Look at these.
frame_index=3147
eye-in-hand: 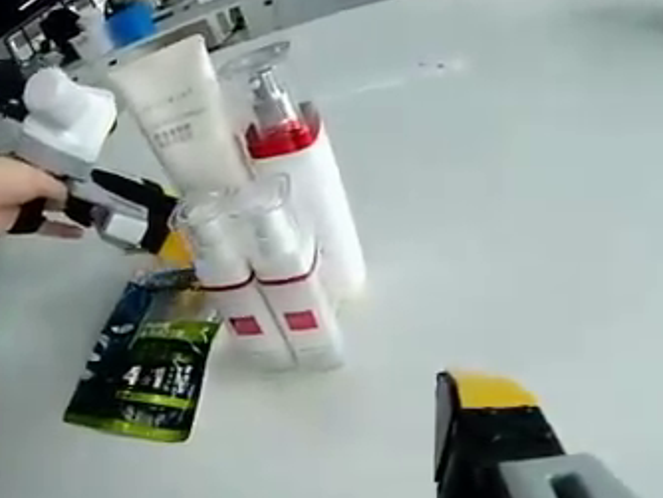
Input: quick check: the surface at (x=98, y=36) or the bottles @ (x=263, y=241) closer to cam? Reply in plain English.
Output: The bottles @ (x=263, y=241) is nearer the lens.
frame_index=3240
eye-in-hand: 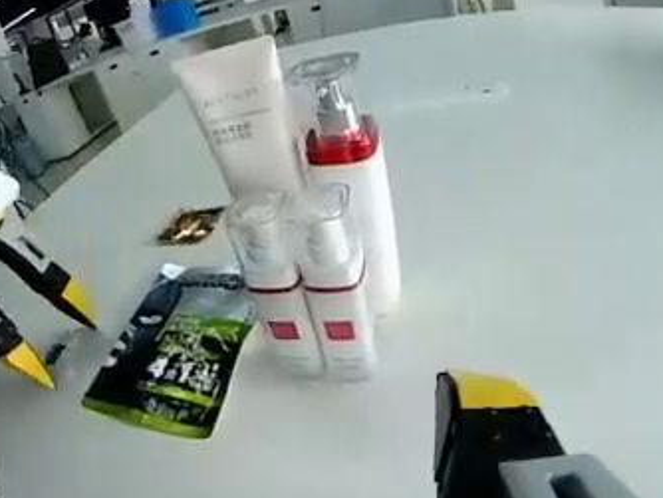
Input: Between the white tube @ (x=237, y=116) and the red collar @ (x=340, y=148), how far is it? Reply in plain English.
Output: Looks like 5.8cm.
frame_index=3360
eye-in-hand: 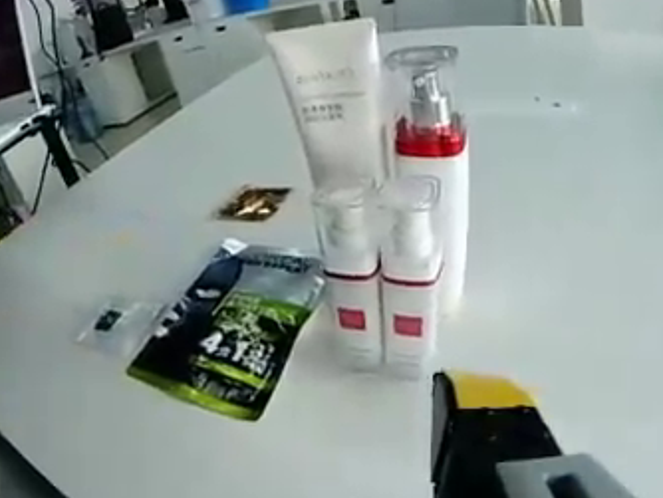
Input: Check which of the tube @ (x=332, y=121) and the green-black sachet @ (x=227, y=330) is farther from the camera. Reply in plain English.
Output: I think the green-black sachet.
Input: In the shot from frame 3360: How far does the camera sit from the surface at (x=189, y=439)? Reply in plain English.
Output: 22.2cm, roughly.
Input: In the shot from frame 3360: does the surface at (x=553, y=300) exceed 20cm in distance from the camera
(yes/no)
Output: yes
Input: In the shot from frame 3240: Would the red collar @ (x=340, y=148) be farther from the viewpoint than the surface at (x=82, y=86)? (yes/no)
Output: no
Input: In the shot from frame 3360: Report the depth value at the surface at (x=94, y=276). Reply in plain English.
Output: Roughly 36.8cm from the viewpoint.
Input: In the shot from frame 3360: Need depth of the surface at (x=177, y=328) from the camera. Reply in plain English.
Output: I'd say 29.6cm.
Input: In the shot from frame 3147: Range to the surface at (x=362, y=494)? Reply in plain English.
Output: The camera is 18.0cm from the surface at (x=362, y=494).
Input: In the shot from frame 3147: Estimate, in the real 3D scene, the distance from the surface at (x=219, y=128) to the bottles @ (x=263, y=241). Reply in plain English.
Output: ~7.2cm
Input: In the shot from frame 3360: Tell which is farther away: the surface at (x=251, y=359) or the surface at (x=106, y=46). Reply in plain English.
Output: The surface at (x=106, y=46) is the farther one.
